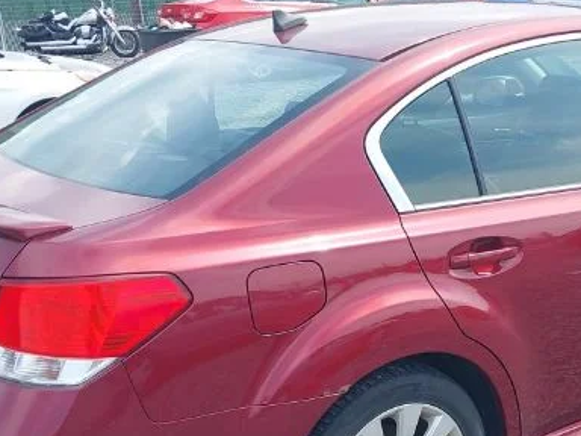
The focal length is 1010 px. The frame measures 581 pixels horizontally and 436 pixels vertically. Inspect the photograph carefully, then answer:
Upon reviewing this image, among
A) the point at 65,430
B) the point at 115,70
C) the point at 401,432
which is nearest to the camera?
the point at 65,430

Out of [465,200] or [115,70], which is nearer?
[465,200]

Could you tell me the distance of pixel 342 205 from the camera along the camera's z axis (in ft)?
8.75

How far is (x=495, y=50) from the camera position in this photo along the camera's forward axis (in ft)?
10.2

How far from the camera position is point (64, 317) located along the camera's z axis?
2346 mm

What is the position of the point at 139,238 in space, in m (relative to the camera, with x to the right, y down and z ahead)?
(-0.35, 0.05, 2.43)

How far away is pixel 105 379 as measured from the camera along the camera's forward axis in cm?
233

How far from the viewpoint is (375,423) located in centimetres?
267

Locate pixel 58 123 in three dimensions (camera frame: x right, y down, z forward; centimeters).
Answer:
(-74, -30, 342)

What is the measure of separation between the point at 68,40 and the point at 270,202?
16.0 m

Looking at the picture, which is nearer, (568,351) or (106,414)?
(106,414)

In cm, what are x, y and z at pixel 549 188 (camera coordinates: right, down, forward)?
(79, -9, 306)

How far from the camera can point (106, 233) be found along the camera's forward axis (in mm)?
2449

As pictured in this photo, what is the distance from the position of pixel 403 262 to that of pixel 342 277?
198mm

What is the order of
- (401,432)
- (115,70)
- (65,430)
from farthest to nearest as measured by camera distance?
1. (115,70)
2. (401,432)
3. (65,430)

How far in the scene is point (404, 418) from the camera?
273 centimetres

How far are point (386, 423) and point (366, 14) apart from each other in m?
1.53

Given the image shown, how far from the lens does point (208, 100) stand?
3135mm

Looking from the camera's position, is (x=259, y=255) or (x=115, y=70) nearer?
(x=259, y=255)

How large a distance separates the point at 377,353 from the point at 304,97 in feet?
2.50

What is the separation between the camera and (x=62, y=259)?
2389mm

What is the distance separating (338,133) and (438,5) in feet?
3.78

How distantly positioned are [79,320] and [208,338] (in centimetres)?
29
